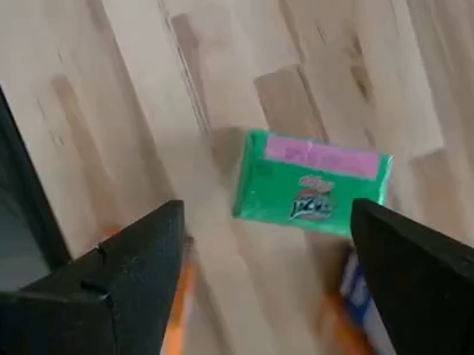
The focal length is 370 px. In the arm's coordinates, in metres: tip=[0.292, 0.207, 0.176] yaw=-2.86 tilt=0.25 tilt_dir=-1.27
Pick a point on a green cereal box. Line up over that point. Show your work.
Green cereal box: pixel (304, 176)
Spot straight below the gripper: (261, 174)
Error right in the picture ≈ 0.020 m
Error up in the picture ≈ -0.002 m
Picture right, in the arm's axes = (cos(yaw), sin(yaw)) = (cos(-2.86), sin(-2.86)) = (-0.961, -0.278)
Picture up, in the arm's axes = (-sin(yaw), cos(yaw)) = (0.278, -0.961)
Move = error right * picture right + error up * picture up = 0.020 * (-0.961, -0.278) + (-0.002) * (0.278, -0.961) = (-0.020, -0.004) m
Goal = tip + move = (0.292, 0.207) + (-0.020, -0.004) = (0.272, 0.203) m
Length of the move = sqrt((-0.020)^2 + (-0.004)^2) = 0.02040 m
Lined up already (within 0.02 m)? 0.02040 >= 0.02, so no
